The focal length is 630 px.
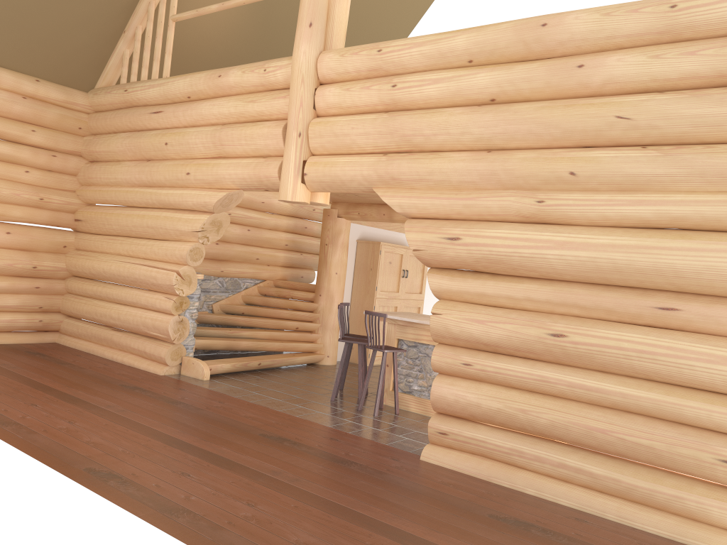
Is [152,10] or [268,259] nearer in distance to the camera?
[152,10]

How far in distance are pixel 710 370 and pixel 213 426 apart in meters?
4.79

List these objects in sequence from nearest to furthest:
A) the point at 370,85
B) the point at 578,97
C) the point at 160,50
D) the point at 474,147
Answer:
the point at 578,97 < the point at 474,147 < the point at 370,85 < the point at 160,50

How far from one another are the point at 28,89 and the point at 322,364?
266 inches

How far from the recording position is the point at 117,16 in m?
10.3

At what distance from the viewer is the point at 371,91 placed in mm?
7240

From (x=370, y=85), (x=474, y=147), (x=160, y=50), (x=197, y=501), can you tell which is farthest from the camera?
(x=160, y=50)

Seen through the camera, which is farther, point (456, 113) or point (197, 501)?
point (456, 113)

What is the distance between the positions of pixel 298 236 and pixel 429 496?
323 inches

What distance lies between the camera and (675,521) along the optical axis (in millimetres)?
5015

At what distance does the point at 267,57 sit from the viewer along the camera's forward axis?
12.6 meters

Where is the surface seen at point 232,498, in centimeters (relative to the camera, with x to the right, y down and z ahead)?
(-100, 173, 483)

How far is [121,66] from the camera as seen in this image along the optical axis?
1083 cm

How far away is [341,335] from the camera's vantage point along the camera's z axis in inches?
350

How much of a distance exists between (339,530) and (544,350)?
2.50 m

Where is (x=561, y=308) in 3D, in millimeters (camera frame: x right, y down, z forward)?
(1826, 331, 5813)

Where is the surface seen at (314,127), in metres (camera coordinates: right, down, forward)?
(-0.59, -1.76, 7.64)

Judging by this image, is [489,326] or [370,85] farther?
[370,85]

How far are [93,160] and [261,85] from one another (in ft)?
13.9

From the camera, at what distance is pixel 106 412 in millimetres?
6849

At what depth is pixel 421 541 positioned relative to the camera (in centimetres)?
442

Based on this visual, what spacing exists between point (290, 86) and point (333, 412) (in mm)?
4126

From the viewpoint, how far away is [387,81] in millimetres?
7138
